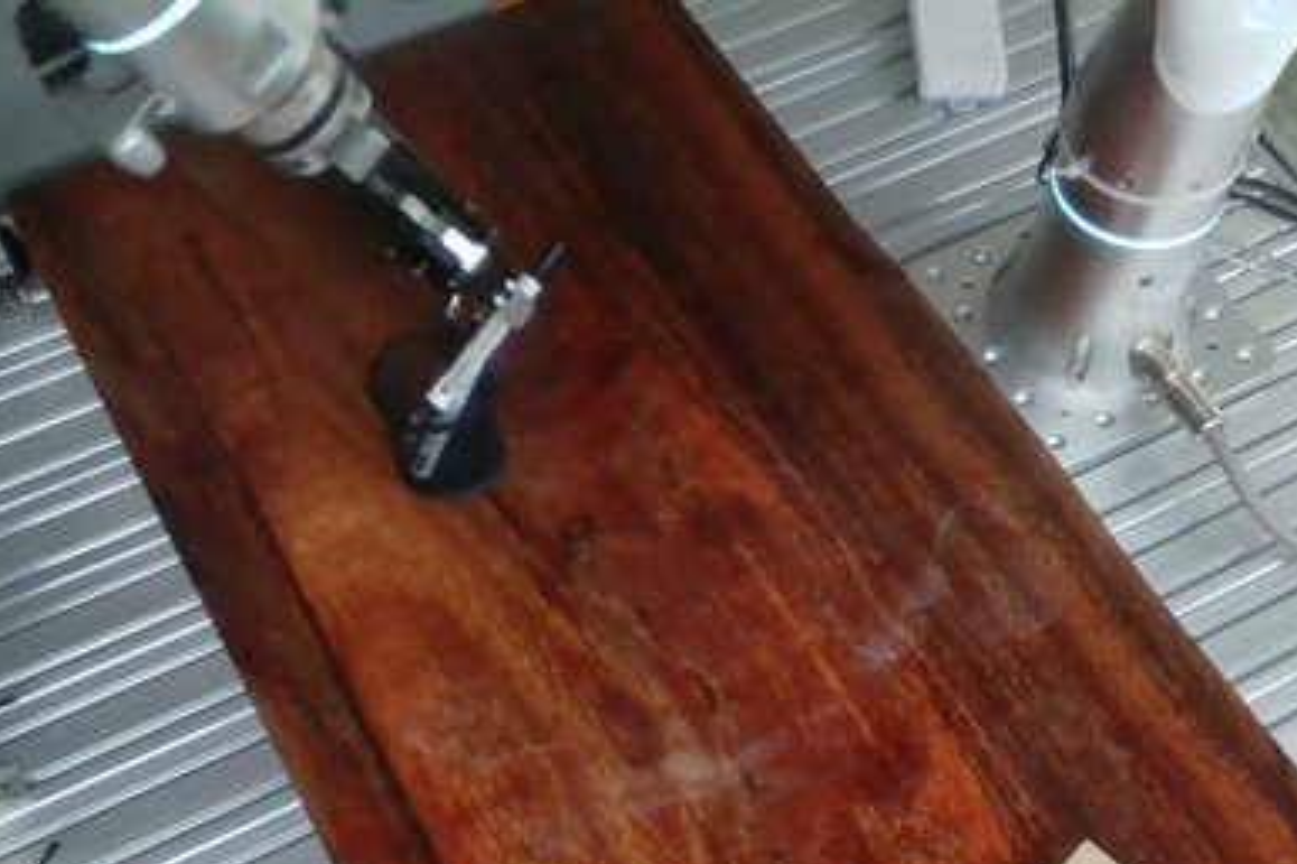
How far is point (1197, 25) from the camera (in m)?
0.89
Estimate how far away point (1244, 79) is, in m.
0.95
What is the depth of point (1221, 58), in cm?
92.3
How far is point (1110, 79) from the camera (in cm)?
99.0
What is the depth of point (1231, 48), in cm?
91.6
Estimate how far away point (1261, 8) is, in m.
0.89
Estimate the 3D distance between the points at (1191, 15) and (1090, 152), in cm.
15.6
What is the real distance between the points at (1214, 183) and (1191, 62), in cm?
12.4
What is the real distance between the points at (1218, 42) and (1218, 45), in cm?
0.3
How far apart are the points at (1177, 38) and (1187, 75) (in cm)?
3.3
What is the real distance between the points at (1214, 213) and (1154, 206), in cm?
6.0
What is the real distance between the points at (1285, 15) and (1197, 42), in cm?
5.2
